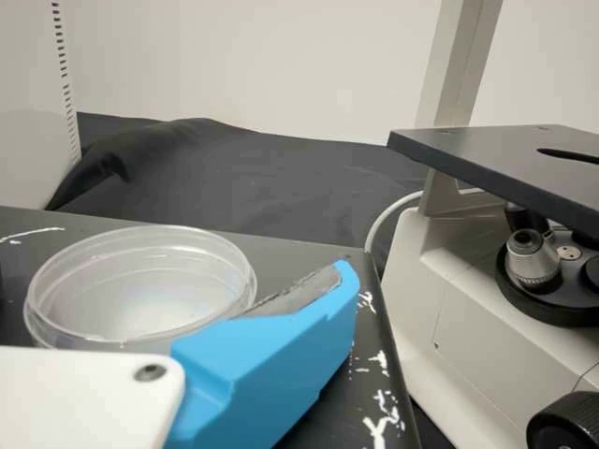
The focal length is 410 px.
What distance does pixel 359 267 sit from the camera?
0.225 metres

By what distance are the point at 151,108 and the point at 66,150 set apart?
564mm

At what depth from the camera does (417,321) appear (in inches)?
12.44

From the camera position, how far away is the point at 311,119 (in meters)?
1.040

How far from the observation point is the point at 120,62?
41.15 inches

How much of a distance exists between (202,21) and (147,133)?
0.399 meters

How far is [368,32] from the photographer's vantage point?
93.8cm

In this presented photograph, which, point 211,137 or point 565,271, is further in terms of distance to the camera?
point 211,137

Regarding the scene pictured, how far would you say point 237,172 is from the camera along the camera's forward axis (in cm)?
75.4

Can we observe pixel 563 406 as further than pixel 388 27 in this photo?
No

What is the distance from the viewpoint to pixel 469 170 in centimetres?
21.6

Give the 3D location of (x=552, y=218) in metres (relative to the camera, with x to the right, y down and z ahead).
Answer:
(0.109, -0.002, 0.179)

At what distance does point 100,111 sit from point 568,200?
1.182 m

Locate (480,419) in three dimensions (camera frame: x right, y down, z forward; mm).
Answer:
(117, 128, 268)

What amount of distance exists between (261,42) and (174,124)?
0.995 feet

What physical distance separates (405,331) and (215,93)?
88.0 centimetres

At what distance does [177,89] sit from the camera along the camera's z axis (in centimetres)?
105.4

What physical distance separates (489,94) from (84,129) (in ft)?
3.048

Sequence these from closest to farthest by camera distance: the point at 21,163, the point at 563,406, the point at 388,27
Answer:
the point at 563,406 < the point at 21,163 < the point at 388,27

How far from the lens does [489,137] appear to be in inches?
10.87

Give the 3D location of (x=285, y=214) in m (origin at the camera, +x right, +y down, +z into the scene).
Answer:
(-0.021, -0.013, 0.606)

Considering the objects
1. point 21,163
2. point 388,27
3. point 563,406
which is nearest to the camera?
point 563,406

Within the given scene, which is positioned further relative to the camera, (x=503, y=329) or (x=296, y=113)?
(x=296, y=113)
